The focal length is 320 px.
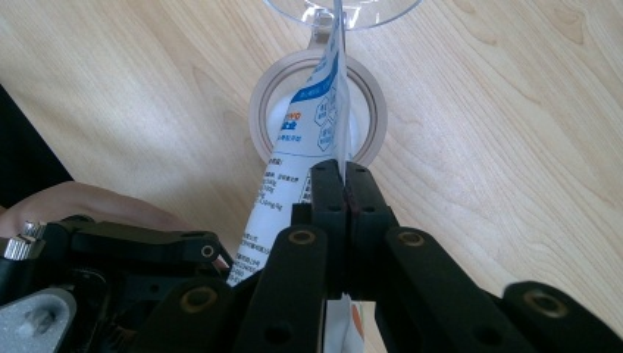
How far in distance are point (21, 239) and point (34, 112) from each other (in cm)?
21.8

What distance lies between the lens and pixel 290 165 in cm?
14.0

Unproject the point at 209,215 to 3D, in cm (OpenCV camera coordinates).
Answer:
(-8.7, 3.3, 27.3)

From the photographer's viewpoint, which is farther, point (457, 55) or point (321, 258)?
point (457, 55)

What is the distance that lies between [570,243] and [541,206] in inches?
1.66

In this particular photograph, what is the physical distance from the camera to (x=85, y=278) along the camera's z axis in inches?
4.11

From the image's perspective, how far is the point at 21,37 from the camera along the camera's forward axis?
268 millimetres

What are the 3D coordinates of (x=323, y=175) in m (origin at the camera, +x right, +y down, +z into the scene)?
(0.004, 0.000, 0.105)

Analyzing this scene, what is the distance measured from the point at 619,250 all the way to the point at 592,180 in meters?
0.067

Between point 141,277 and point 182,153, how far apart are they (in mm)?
178

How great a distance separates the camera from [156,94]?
0.270 m

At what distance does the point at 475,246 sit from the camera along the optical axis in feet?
0.911

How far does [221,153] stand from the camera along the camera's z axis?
27.2cm

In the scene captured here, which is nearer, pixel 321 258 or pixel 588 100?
pixel 321 258

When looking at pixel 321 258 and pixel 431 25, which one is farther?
pixel 431 25

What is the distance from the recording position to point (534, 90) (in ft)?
0.906

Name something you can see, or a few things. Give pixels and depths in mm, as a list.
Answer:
- pouch (294, 147): 144 mm

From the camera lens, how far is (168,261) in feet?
0.382
